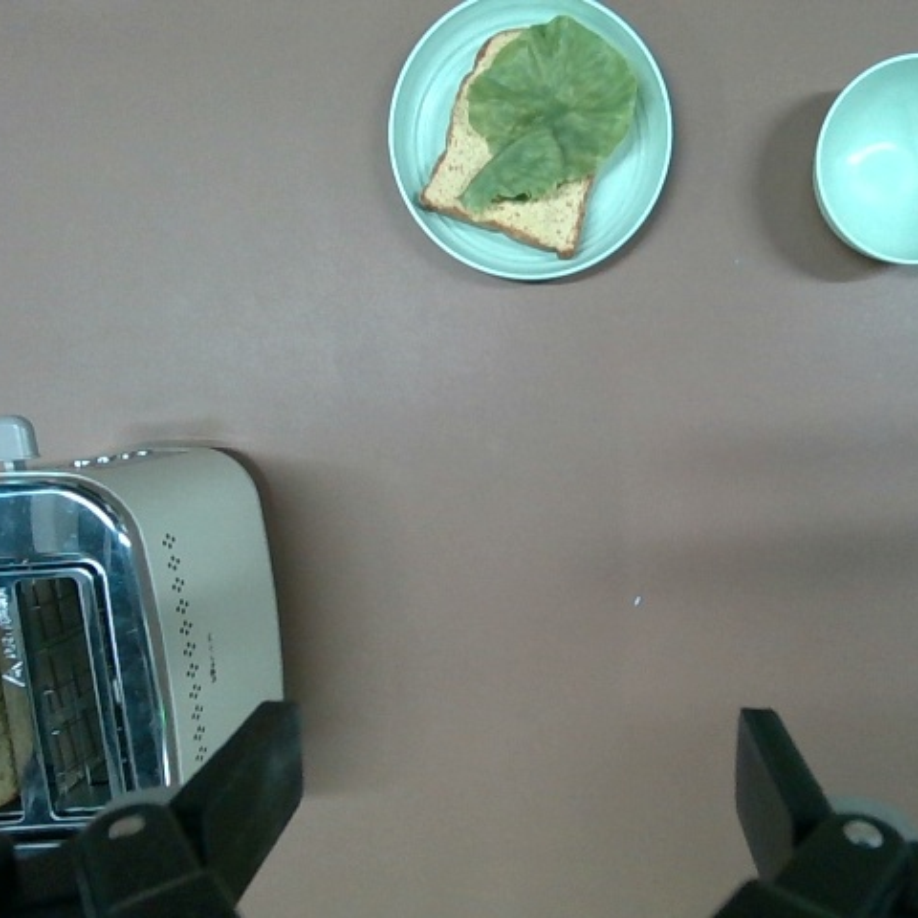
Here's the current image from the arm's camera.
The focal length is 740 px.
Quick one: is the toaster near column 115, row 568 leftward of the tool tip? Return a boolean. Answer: true
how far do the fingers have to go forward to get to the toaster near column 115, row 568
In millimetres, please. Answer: 235 millimeters
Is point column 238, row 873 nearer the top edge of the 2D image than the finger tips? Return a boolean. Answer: false
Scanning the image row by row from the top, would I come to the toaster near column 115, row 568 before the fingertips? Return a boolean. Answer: true
